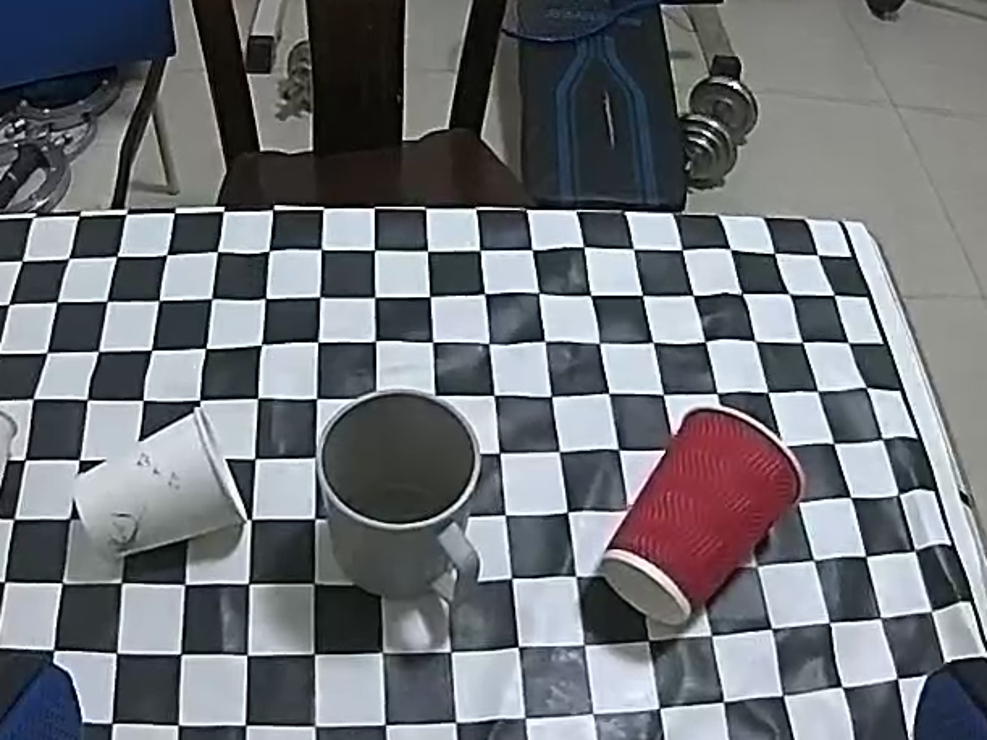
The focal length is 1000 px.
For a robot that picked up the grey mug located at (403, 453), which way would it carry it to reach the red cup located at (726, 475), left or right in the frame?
right
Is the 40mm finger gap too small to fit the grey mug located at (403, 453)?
Yep
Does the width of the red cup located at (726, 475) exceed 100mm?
Nope
